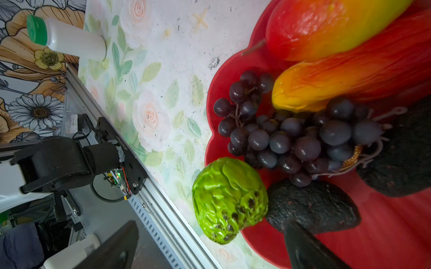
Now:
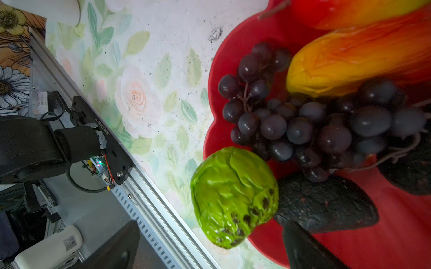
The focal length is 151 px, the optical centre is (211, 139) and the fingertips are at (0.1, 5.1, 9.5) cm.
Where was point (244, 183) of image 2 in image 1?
[233, 187]
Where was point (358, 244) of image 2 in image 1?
[350, 245]
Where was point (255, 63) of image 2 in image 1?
[241, 88]
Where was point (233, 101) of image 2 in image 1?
[226, 119]
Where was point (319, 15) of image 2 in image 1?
[286, 52]
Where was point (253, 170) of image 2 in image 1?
[242, 176]
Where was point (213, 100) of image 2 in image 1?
[211, 119]
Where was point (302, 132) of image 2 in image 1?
[281, 143]
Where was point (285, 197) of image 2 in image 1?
[275, 200]
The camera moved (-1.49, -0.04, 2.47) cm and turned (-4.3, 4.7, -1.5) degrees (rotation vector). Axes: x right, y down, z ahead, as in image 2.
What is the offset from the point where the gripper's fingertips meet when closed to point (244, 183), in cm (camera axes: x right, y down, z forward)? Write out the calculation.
Match in image 1: (233, 187)
Lens distortion: small
With the camera's turn undone = (233, 187) rotated by (4.3, -4.7, 1.5) degrees = (219, 175)
Shift in x = 219 - 244 = -25 px
Pixels from centre = 219 - 211 = 8 px
Depth = (focal length * move right - pixels from centre * move ahead) / shift = (151 * (-1.49) - 8 * 2.47) / (-25) = (-224.99 - 19.76) / (-25) = -244.75 / (-25) = 9.8 cm
Right of the camera ~ 2.1 cm
Down from the camera ~ 2.6 cm
Offset = (right, down, depth) - fingertips = (2.1, 2.6, 9.8) - (0.1, 5.1, 9.5) = (2.0, -2.5, 0.3) cm
If I closed now, would that point be between the fingertips? no
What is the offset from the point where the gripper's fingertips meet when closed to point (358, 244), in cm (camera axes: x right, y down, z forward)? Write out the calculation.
Match in image 1: (350, 245)
Lens distortion: small
With the camera's turn undone = (350, 245) rotated by (4.3, -4.7, 1.5) degrees = (321, 226)
Shift in x = 321 - 358 = -37 px
Pixels from centre = 321 - 211 = 110 px
Depth = (focal length * move right - pixels from centre * move ahead) / shift = (151 * (-1.49) - 110 * 2.47) / (-37) = (-224.99 - 271.7) / (-37) = -496.69 / (-37) = 13.4 cm
Right of the camera ~ 13.1 cm
Down from the camera ~ 8.7 cm
Offset = (right, down, depth) - fingertips = (13.1, 8.7, 13.4) - (0.1, 5.1, 9.5) = (13.0, 3.6, 3.9) cm
If I closed now, would that point be between the fingertips? no
